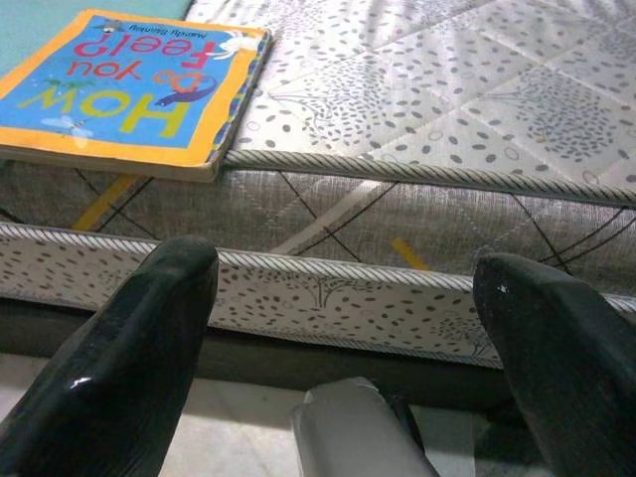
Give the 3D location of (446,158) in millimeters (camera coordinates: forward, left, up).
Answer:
(257, -81, 52)

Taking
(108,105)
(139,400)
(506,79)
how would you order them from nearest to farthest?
(139,400) < (108,105) < (506,79)

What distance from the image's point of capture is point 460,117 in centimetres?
28.1

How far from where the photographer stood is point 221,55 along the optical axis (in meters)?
0.318

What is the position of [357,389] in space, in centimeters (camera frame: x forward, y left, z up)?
(27.8, -2.5, -10.4)

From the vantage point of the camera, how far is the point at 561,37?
1.142 feet

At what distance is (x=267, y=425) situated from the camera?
544 millimetres

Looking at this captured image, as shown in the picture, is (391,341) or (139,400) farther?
(391,341)

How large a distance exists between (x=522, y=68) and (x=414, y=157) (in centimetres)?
14.5

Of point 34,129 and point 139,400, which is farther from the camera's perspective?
point 34,129

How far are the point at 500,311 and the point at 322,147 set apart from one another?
195 millimetres

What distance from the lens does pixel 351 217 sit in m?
0.255

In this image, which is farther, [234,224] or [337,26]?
[337,26]

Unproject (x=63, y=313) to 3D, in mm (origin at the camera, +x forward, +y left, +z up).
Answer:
(399, 258, -74)

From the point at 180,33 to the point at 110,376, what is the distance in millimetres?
352

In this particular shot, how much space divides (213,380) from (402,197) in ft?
1.441

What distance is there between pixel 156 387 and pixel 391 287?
9.17 inches

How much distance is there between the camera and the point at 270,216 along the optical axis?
262 millimetres

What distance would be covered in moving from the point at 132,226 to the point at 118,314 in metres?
0.238

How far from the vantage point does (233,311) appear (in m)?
0.350

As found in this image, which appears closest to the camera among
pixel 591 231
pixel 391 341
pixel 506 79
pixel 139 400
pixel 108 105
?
pixel 139 400

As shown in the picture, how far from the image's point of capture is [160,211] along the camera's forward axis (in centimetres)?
26.7

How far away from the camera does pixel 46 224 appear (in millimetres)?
286
